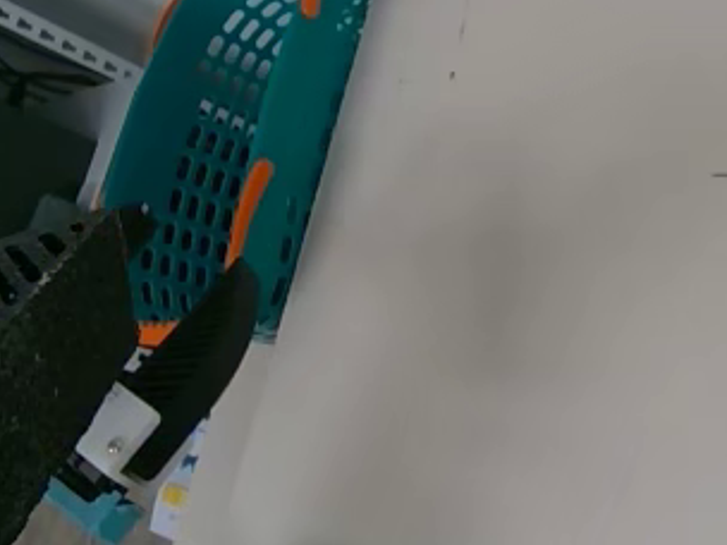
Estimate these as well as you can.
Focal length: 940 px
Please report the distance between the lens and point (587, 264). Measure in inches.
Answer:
20.5
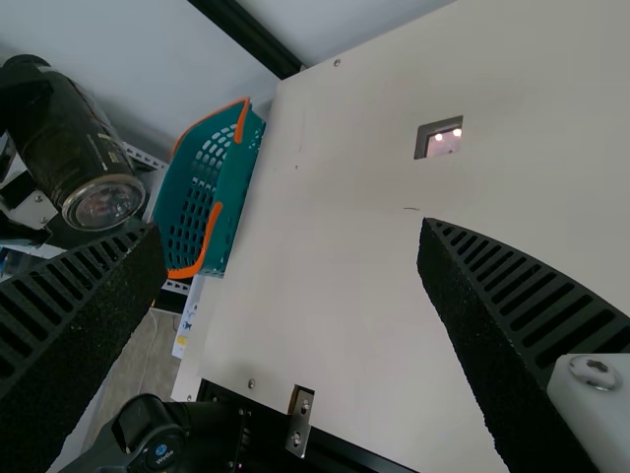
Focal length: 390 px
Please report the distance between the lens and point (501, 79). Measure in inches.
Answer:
18.0
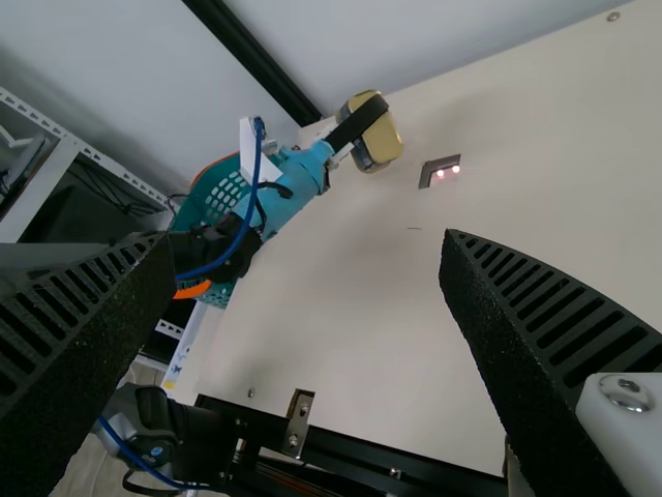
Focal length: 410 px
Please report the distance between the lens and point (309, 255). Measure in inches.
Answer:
27.2
